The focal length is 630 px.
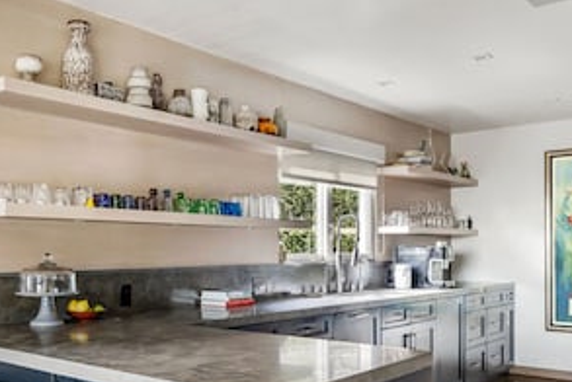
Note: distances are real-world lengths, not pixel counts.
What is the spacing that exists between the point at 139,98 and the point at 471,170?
4498 mm

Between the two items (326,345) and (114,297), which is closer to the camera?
(326,345)

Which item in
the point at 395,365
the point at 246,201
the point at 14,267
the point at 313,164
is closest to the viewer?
the point at 395,365

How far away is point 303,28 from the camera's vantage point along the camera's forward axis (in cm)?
361

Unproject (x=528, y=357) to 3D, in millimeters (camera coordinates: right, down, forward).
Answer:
(2224, 1596, 6375)

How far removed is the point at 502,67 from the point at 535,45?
42cm

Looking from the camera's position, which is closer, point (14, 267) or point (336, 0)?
point (14, 267)

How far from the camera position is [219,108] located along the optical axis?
3764 millimetres

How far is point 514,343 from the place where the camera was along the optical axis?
21.1 ft

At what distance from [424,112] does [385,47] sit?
1956 mm

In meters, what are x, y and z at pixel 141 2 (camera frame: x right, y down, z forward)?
(-0.71, -0.91, 3.12)

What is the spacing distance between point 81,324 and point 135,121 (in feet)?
3.49

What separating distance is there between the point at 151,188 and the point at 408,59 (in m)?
1.87

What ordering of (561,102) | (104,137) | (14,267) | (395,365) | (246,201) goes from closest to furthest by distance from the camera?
1. (395,365)
2. (14,267)
3. (104,137)
4. (246,201)
5. (561,102)

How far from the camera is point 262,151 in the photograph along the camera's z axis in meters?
4.13

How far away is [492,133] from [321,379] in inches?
221

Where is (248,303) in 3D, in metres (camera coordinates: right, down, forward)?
(-0.21, 0.61, 3.43)

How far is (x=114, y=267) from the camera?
3.11m

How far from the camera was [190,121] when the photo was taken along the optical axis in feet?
10.8

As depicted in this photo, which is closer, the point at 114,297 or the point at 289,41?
the point at 114,297

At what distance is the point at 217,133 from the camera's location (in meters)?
3.49

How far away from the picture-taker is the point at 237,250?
4030mm

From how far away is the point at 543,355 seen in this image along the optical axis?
248 inches
